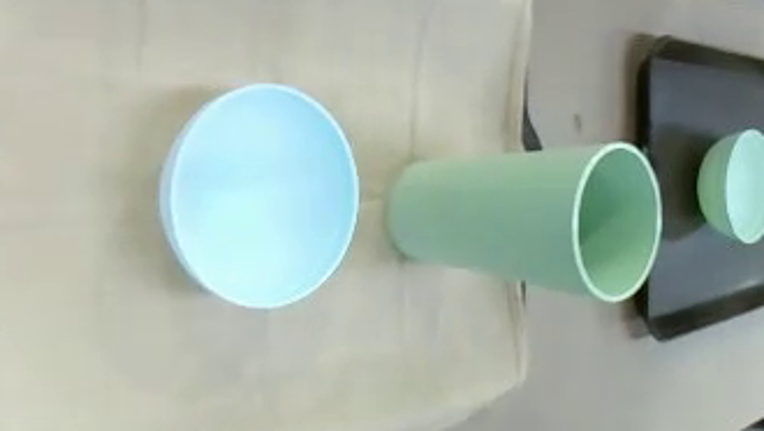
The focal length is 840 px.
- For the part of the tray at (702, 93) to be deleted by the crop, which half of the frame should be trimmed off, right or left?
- Right
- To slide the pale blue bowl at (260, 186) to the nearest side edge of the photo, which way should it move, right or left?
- Left
